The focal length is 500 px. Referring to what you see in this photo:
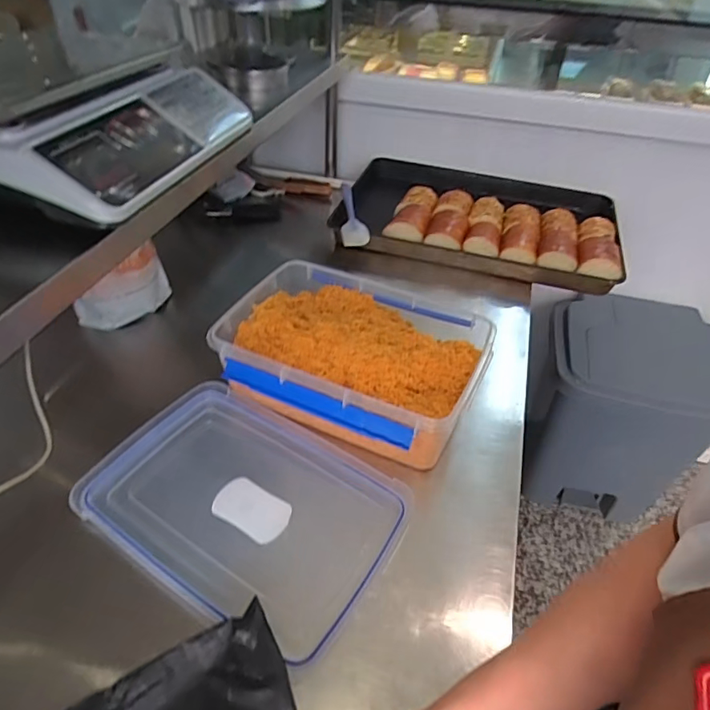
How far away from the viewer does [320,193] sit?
133.1 centimetres

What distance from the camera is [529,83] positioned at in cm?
225.5

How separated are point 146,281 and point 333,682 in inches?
26.91

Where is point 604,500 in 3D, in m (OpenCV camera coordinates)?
(0.746, 0.435, 1.505)

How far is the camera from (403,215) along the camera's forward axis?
1.06 meters

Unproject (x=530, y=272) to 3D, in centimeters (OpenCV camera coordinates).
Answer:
(34.8, -16.3, 99.6)

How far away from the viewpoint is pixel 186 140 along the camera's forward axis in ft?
2.06

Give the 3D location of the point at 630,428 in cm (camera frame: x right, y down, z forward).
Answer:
(70.9, 18.9, 129.7)

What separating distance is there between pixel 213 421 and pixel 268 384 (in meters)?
0.12

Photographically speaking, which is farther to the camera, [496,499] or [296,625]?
[496,499]

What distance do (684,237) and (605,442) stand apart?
553 mm

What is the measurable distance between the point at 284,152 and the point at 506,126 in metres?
0.59

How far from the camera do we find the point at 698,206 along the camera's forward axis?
1.18 m

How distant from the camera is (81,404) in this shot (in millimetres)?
956

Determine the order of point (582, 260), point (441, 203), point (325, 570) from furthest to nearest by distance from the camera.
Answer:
point (441, 203)
point (582, 260)
point (325, 570)

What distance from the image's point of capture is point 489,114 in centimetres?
122.2

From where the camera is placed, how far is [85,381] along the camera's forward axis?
3.097 ft

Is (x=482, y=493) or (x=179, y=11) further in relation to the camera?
(x=179, y=11)

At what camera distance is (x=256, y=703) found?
17.00 inches

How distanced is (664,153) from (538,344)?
603 millimetres

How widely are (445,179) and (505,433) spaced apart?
824 millimetres

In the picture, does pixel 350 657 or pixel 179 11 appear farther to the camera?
pixel 179 11

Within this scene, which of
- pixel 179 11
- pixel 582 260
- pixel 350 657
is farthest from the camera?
pixel 179 11
